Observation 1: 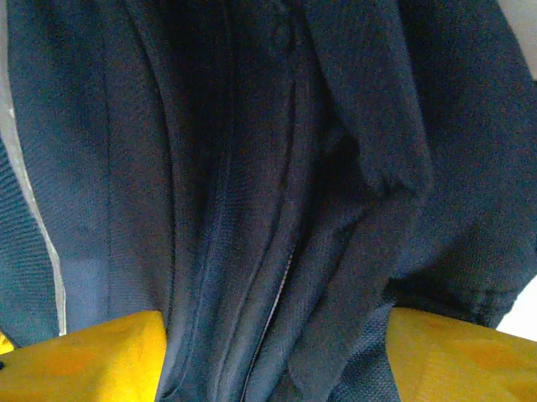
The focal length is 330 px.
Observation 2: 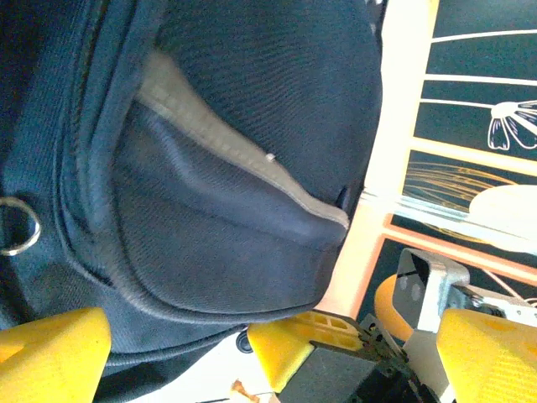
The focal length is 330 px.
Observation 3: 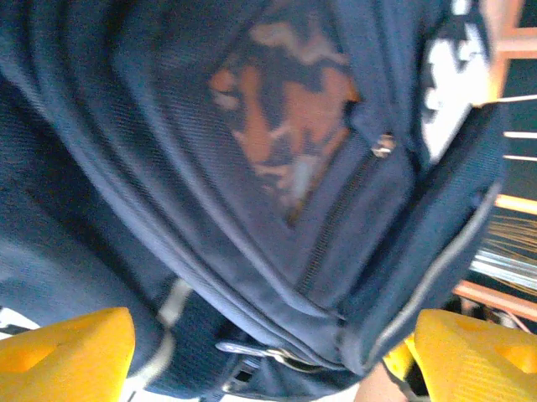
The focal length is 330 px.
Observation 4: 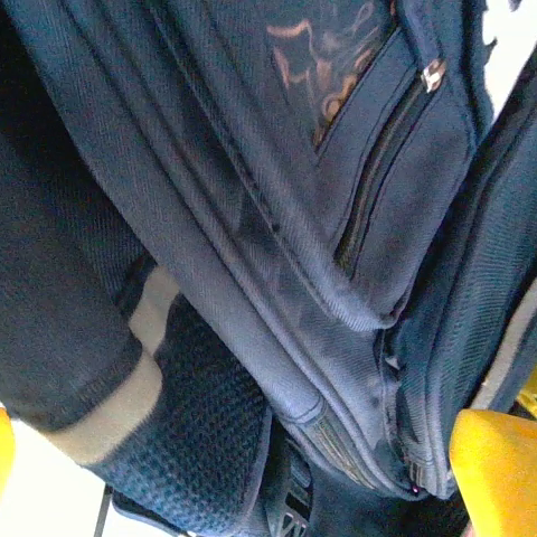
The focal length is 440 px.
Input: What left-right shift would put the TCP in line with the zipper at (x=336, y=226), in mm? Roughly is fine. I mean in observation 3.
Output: right by 35
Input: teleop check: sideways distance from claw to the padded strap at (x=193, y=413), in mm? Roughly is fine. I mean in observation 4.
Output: left by 10
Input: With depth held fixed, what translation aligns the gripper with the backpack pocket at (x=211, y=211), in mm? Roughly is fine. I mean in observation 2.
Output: left by 23, then up by 14
